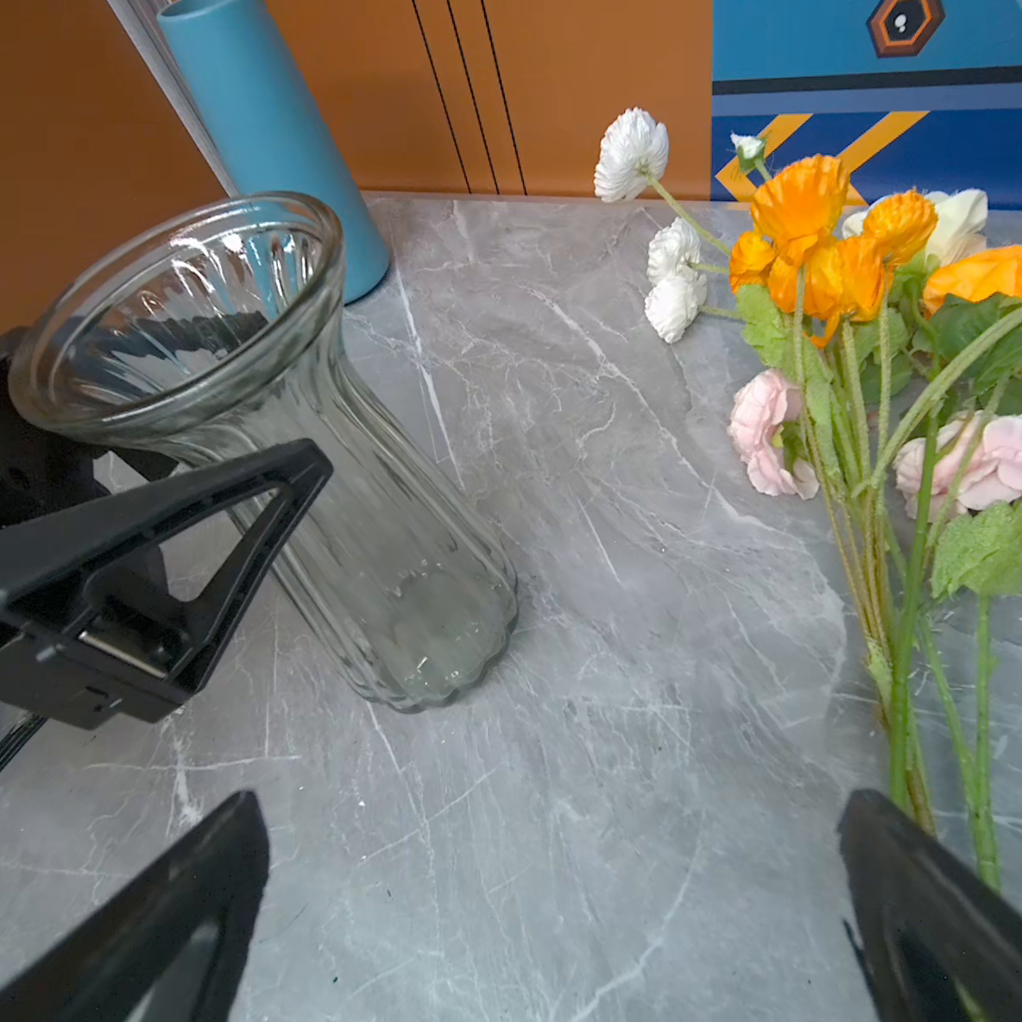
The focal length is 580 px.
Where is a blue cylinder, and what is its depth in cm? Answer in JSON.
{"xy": [230, 48], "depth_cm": 39.9}
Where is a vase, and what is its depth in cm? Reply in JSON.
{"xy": [218, 372], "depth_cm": 14.9}
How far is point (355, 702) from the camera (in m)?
0.32
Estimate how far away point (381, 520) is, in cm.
22.5
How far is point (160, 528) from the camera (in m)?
0.15
